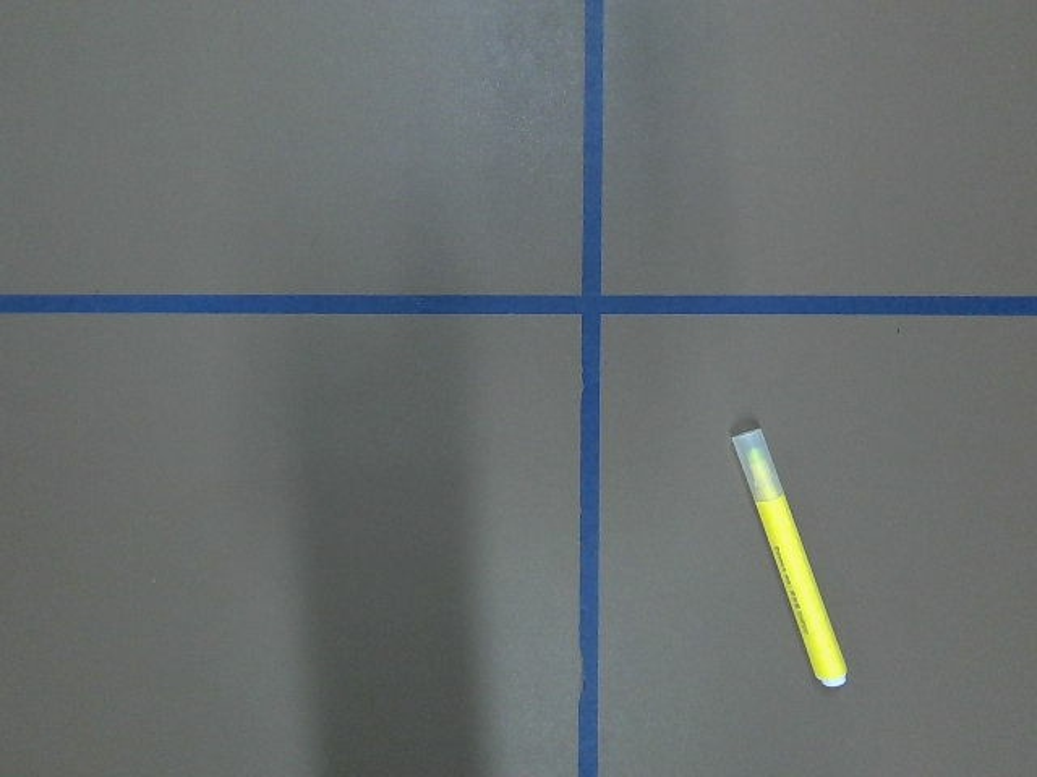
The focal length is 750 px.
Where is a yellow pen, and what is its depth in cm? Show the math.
Location: (751, 445)
Endpoints: (745, 432), (836, 685)
Apparent span = √((836 − 745)² + (685 − 432)²) = 269 px
Physical span ≈ 13.4 cm
Distance from the camera = focal length × physical span ÷ apparent span = 750 × 13.4 ÷ 269 = 37.4 cm
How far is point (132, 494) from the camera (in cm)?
40.3
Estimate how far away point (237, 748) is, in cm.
39.6
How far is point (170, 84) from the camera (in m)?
0.410
